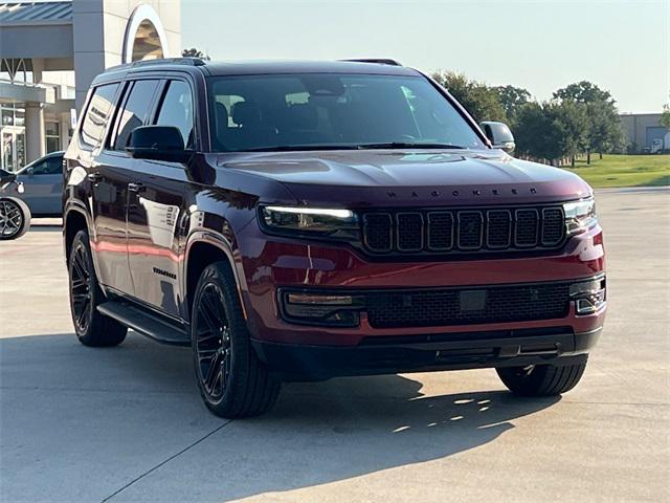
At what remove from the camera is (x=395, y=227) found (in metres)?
5.57

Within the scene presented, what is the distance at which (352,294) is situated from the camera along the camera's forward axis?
18.3 ft

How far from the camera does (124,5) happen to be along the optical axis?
1471 inches

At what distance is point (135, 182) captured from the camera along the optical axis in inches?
296

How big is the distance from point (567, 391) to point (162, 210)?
268 cm

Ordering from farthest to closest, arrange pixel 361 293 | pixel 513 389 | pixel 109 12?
pixel 109 12 → pixel 513 389 → pixel 361 293

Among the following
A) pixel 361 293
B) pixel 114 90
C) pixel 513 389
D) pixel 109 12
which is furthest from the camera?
pixel 109 12

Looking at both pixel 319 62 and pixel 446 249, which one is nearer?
pixel 446 249

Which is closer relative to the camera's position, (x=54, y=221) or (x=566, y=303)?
(x=566, y=303)

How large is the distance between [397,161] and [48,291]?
7.03m

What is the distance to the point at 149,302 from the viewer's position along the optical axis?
7.54m

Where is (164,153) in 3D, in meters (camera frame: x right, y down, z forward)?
(-1.01, -0.58, 6.84)

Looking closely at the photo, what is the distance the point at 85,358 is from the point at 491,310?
12.3 ft

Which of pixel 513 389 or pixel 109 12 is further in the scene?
pixel 109 12

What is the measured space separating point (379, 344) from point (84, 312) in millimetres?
3999

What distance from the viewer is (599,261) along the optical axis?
606 cm

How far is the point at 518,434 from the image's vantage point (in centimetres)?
593

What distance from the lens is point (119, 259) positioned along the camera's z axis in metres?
7.94

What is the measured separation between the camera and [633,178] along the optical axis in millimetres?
60938

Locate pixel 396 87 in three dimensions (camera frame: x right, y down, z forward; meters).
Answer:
(0.41, -1.08, 7.61)

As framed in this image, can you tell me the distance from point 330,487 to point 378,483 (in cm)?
22

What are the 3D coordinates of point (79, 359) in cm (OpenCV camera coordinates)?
(-186, 79, 834)

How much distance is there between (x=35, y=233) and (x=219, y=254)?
1713 centimetres
